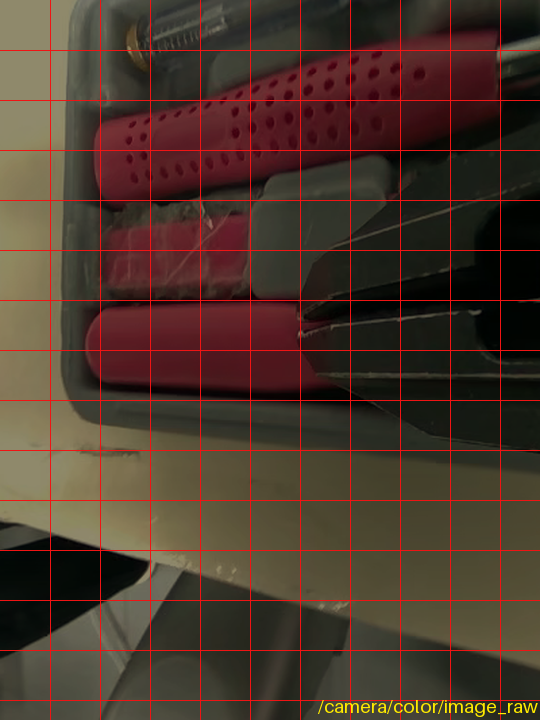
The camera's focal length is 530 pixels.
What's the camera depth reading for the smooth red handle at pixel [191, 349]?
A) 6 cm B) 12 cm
B
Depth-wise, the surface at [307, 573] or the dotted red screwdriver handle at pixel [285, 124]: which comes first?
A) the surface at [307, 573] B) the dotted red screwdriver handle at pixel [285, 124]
B
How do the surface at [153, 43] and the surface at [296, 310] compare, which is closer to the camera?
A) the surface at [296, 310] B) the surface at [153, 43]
A
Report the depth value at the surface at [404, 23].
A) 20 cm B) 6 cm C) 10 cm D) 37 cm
C
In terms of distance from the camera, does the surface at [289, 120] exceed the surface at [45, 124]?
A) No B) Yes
A
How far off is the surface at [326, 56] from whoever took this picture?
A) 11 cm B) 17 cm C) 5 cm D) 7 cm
A
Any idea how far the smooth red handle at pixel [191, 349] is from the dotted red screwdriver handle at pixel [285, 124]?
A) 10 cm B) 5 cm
B
